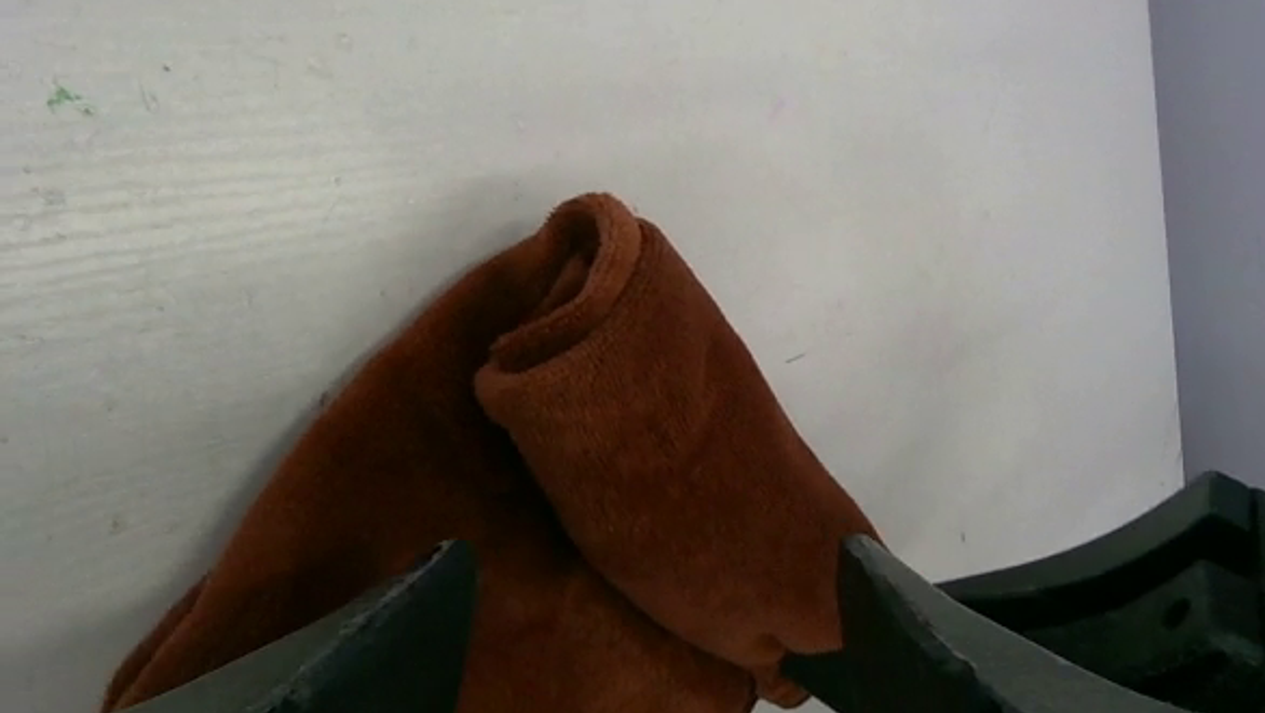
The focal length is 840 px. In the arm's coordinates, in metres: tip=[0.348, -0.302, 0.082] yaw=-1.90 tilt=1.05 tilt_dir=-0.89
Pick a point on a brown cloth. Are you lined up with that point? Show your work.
Brown cloth: pixel (573, 418)
Where the gripper would land if lowered straight down: (482, 510)
Offset right in the picture ~ 0.004 m
Offset up in the picture ~ 0.022 m
Picture right, in the arm's axes = (cos(yaw), sin(yaw)) = (cos(-1.90), sin(-1.90)) = (-0.323, -0.946)
Picture up, in the arm's axes = (-sin(yaw), cos(yaw)) = (0.946, -0.323)
Move = offset right * picture right + offset up * picture up = 0.004 * (-0.323, -0.946) + 0.022 * (0.946, -0.323) = (0.020, -0.011) m
Target = tip + move = (0.348, -0.302) + (0.020, -0.011) = (0.368, -0.313) m
Length of the move = sqrt(0.020**2 + (-0.011)**2) = 0.023 m
Lined up (within 0.02 m)? 0.023 >= 0.02, so no
